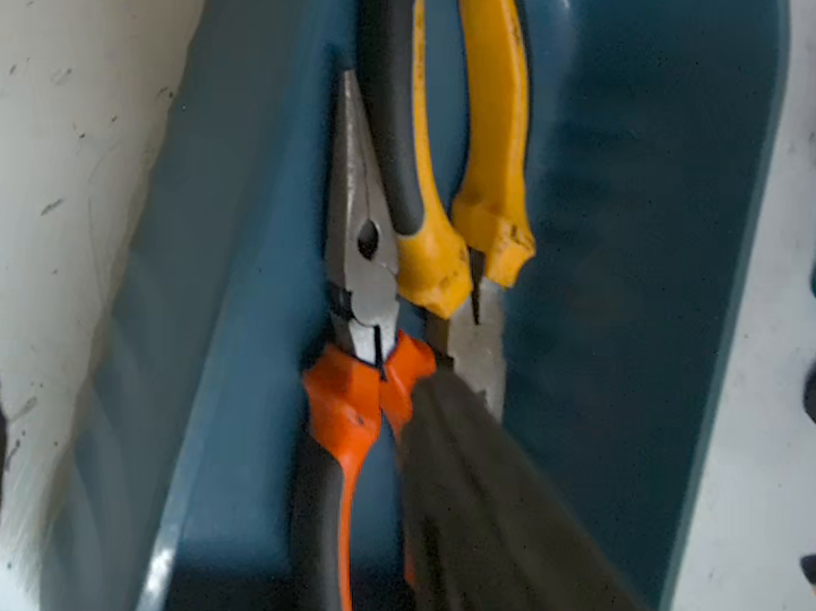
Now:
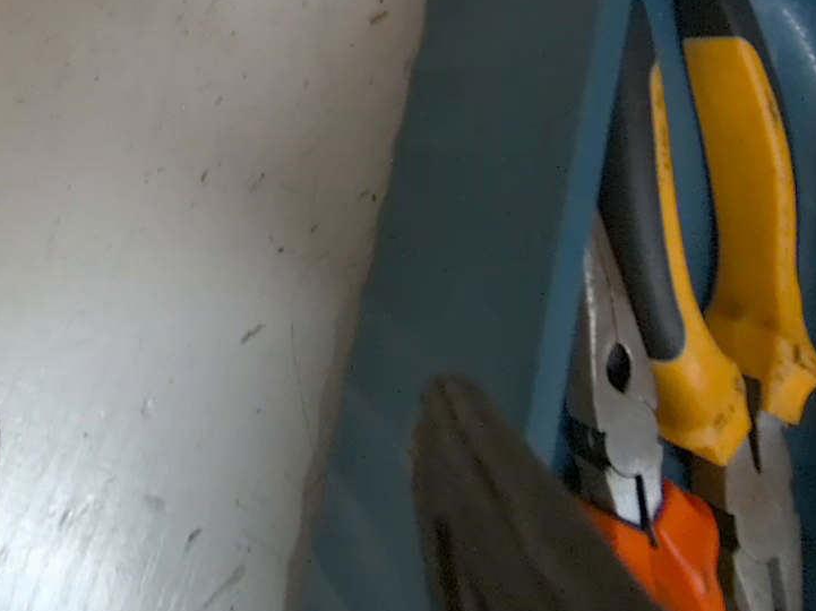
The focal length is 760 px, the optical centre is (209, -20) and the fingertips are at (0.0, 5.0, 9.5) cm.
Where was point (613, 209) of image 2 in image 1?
[377, 111]
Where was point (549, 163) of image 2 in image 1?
[280, 76]
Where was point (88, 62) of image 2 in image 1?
out of view
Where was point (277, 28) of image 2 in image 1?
out of view
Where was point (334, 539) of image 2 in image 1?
[109, 377]
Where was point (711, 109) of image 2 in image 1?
[472, 31]
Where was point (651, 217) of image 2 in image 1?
[404, 119]
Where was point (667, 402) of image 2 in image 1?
[406, 268]
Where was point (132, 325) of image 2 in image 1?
out of view
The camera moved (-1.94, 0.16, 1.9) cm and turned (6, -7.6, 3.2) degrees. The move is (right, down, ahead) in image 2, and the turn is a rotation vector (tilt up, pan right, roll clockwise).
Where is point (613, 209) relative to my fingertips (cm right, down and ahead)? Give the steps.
Match in image 1: (377, 111)
Lens distortion: small
Without the rotation = (377, 111) rotated by (-6, 7.6, -3.2) degrees = (502, 189)
Shift in x = 502 - 613 = -111 px
Pixels from centre = 502 - 209 = 293 px
Depth = (focal length · move right - pixels from centre · move ahead) / shift = (760 · (-1.94) - 293 · 1.9) / (-111) = (-1474.4 - 556.7) / (-111) = -2031.1 / (-111) = 18.3 cm
Right of the camera ≈ 9.8 cm
Down from the camera ≈ 5.2 cm
Offset = (right, down, depth) - fingertips = (9.8, 5.2, 18.3) - (0.0, 5.0, 9.5) = (9.8, 0.2, 8.8) cm
If I closed now, would that point be between the fingertips? no
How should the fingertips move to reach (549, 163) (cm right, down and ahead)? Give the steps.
Match in image 1: (280, 76)
Lens distortion: small
Without the rotation = (280, 76) rotated by (-6, 7.6, -3.2) degrees = (394, 154)
Shift in x = 394 - 549 = -155 px
Pixels from centre = 394 - 209 = 185 px
Depth = (focal length · move right - pixels from centre · move ahead) / shift = (760 · (-1.94) - 185 · 1.9) / (-155) = (-1474.4 - 351.5) / (-155) = -1825.9 / (-155) = 11.8 cm
Right of the camera ≈ 5.2 cm
Down from the camera ≈ 2.6 cm
Offset = (right, down, depth) - fingertips = (5.2, 2.6, 11.8) - (0.0, 5.0, 9.5) = (5.2, -2.4, 2.3) cm
If I closed now, would that point be between the fingertips? no
